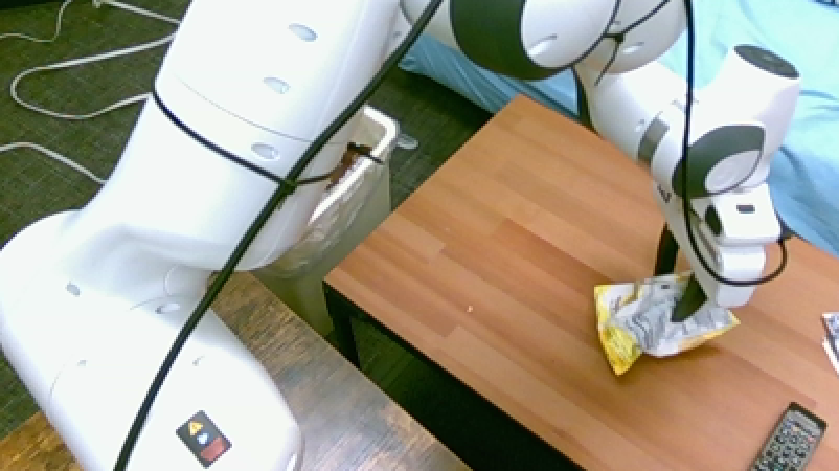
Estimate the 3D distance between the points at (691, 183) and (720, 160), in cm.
3.4
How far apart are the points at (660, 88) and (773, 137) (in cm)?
12.5
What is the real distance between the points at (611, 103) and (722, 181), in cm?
12.7
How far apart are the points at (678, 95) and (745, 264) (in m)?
0.195
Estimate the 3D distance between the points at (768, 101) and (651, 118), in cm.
11.2
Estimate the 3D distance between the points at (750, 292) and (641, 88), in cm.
24.8
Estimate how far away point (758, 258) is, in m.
0.825
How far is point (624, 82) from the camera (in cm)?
79.5
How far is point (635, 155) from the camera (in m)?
0.789
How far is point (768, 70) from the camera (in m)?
0.764
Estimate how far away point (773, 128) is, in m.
0.790
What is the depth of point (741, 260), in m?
0.822
